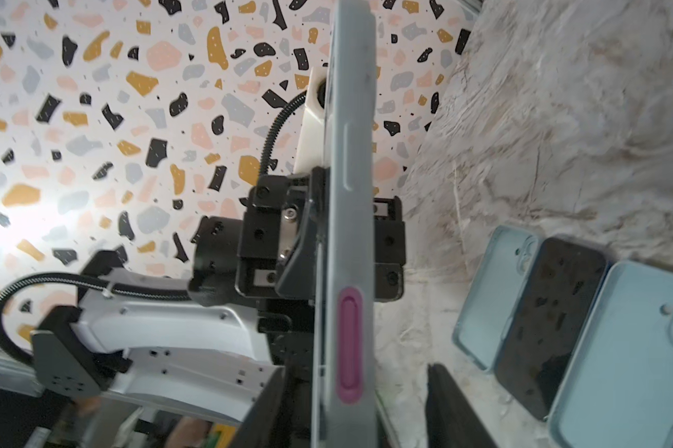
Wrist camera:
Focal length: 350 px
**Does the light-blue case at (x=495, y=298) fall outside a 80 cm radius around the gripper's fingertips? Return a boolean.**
false

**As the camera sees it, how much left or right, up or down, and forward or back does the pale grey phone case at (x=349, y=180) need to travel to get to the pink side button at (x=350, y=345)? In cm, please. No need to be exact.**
0 cm to the right, 3 cm down, 1 cm back

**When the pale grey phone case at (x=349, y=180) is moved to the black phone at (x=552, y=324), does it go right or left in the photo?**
right

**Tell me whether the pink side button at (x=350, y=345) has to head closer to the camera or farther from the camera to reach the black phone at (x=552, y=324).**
farther

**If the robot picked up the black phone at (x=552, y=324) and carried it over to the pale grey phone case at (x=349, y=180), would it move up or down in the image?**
up

